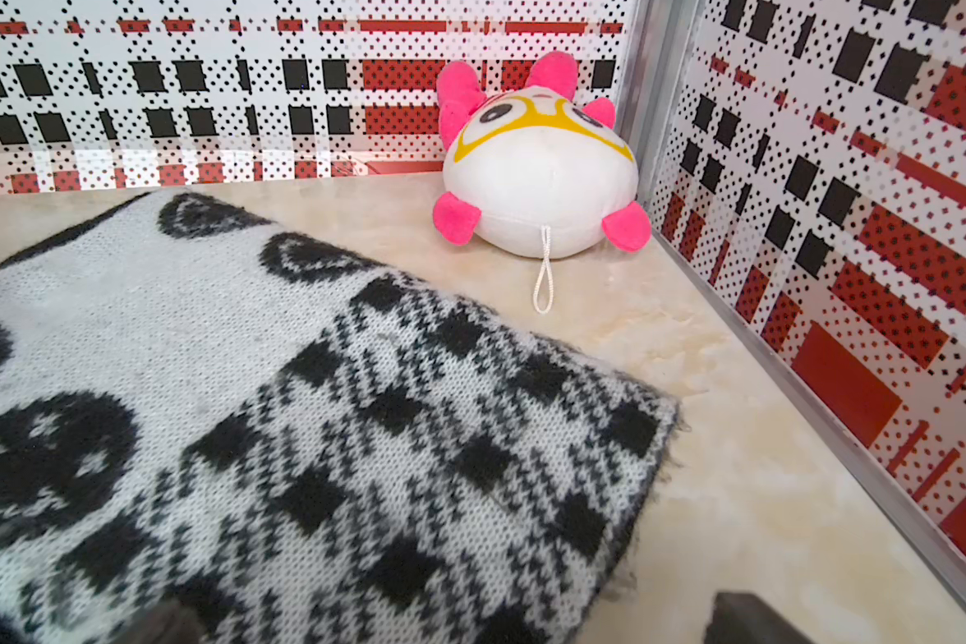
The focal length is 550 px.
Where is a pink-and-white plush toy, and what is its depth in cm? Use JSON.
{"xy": [537, 166], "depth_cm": 32.9}
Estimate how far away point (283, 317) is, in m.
0.256
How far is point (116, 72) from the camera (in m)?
0.416
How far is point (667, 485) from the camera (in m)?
0.255
